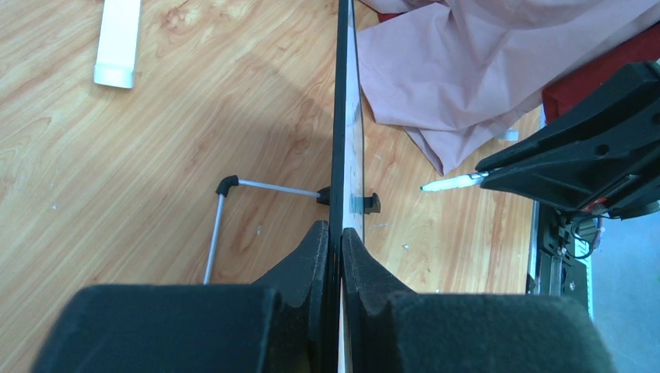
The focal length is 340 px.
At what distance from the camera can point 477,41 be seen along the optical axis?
1.487 ft

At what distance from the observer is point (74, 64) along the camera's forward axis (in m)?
0.307

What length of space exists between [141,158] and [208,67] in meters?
0.129

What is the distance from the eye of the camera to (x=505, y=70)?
1.354ft

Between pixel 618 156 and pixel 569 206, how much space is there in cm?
5.7

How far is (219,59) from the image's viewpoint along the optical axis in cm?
37.7

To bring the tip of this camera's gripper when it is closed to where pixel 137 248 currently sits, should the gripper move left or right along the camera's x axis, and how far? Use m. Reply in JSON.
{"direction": "left", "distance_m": 0.164}

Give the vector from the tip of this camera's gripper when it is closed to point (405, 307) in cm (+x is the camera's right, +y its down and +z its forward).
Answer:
(0.7, -0.7, -11.7)

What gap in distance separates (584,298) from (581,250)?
79 millimetres

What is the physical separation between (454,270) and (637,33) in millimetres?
313

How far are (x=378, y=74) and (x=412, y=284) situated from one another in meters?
0.284

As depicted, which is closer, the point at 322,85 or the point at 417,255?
the point at 417,255

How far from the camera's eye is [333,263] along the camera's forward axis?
123 mm

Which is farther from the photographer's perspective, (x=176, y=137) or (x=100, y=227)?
(x=176, y=137)

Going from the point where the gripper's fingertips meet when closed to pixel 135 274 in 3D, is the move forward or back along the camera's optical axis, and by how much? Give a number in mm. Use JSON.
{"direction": "forward", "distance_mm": 120}

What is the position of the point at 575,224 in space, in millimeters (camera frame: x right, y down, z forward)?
(383, 55, 531)

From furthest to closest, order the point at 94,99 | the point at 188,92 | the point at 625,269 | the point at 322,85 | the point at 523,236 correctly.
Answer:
the point at 625,269, the point at 523,236, the point at 322,85, the point at 188,92, the point at 94,99

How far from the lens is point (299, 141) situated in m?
0.384

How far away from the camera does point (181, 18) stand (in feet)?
1.229

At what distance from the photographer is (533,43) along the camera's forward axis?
1.253 feet

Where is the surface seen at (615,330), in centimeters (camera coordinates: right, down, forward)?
(41.9, 21.1, 49.8)

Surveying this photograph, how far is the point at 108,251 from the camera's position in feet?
0.878

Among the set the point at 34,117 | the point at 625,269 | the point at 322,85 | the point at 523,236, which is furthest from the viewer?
the point at 625,269

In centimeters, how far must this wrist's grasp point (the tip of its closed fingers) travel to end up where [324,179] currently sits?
23.4

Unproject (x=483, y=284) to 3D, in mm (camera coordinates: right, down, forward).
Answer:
(188, 121, 425)

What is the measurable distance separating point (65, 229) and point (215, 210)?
11.4 cm
